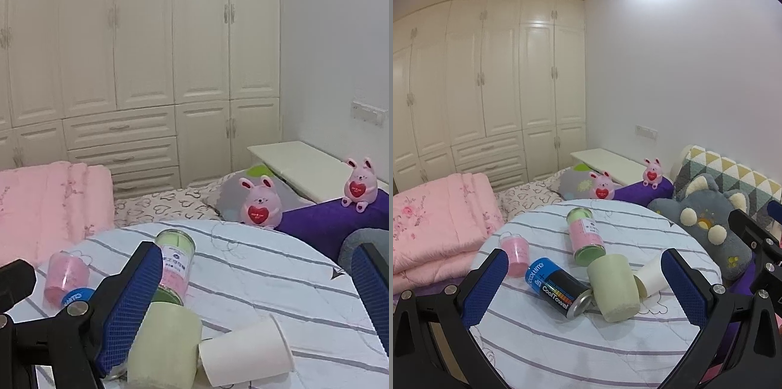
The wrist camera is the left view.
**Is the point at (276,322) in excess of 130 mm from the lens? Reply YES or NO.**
YES

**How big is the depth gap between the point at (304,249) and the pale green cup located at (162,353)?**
It's 231 mm deeper.

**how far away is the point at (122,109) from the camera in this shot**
Roughly 1982 mm.

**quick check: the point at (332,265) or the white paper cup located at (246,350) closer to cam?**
That's the white paper cup located at (246,350).

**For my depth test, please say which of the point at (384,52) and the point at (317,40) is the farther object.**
The farther one is the point at (317,40).

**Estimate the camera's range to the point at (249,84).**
It's about 2081 mm away.

